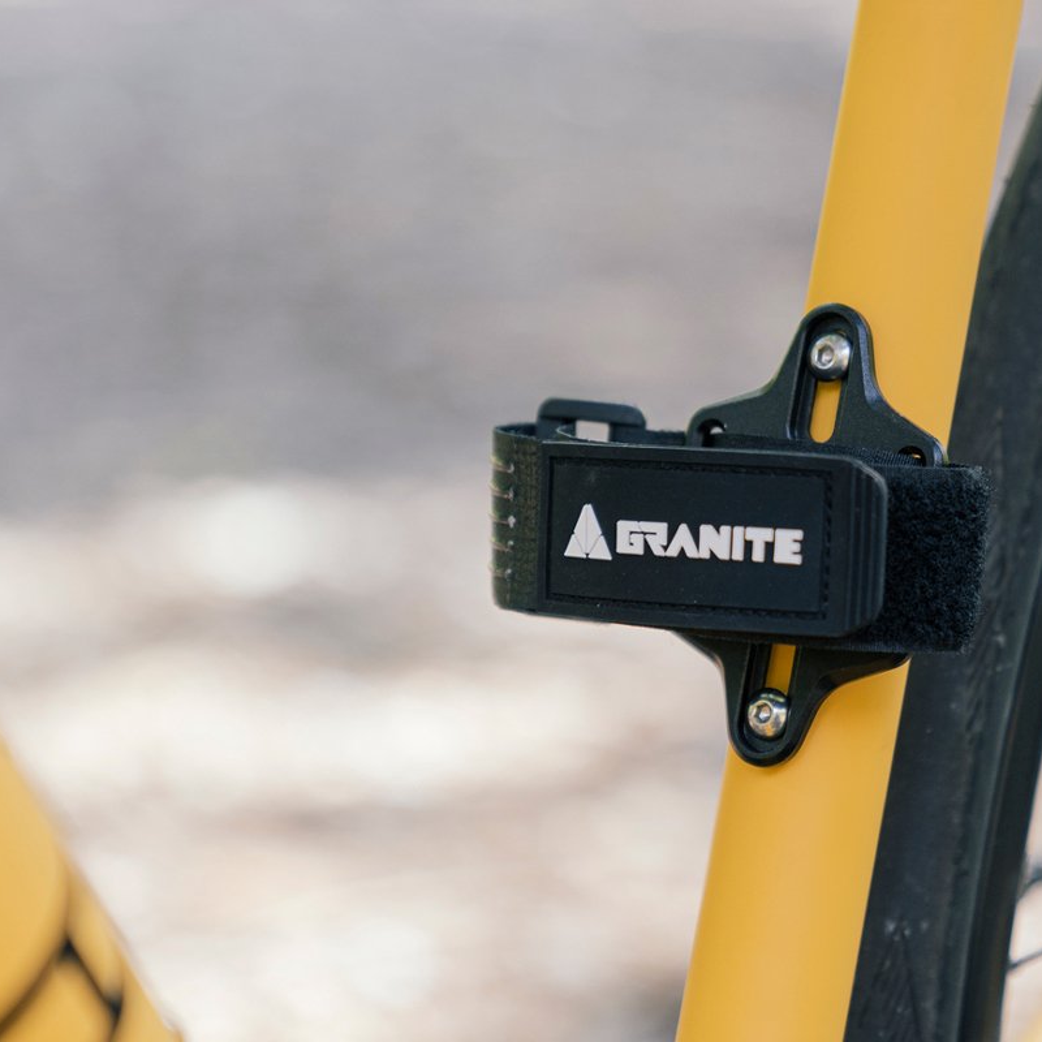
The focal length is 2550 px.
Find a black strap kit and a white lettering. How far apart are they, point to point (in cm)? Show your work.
Black strap kit: at (752, 530), depth ≈ 41.2 cm
White lettering: at (690, 541), depth ≈ 41.5 cm
Offset across the image ≈ 1.0 cm
Depth offset = 41.5 - 41.2 = 0.3 cm
Straight-line distance = √(offset across the image² + depth offset²) = √(1.0² + 0.3²) = 1.0 cm
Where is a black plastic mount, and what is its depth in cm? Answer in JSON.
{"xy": [797, 426], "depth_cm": 43.2}
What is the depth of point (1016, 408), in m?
0.470
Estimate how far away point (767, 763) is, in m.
0.432
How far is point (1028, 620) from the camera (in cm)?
47.5
